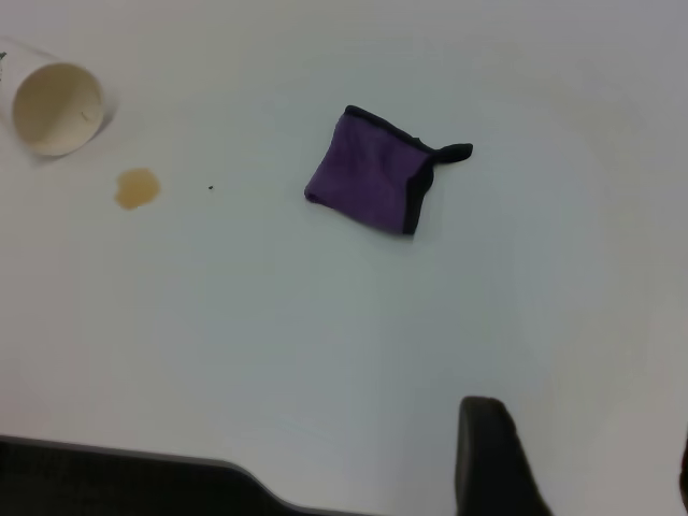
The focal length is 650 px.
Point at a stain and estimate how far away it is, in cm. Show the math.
Location: (140, 185)
Edge pixels: (115, 195), (157, 179)
Size in the image = √((157 − 115)² + (195 − 179)²) = 45 px
Real size ≈ 4.0 cm
Distance from the camera = focal length × real size ÷ size in the image = 650 × 4.0 ÷ 45 = 57.8 cm
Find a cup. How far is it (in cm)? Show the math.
Location: (51, 97)
Edge pixels: (25, 144), (59, 60)
Size in the image = √((59 − 25)² + (144 − 60)²) = 91 px
Real size ≈ 7.7 cm
Distance from the camera = focal length × real size ÷ size in the image = 650 × 7.7 ÷ 91 = 55.0 cm
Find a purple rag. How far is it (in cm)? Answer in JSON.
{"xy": [373, 176], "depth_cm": 59.6}
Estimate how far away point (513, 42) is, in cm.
70.0
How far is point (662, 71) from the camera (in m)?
0.681
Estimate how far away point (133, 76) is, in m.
0.666
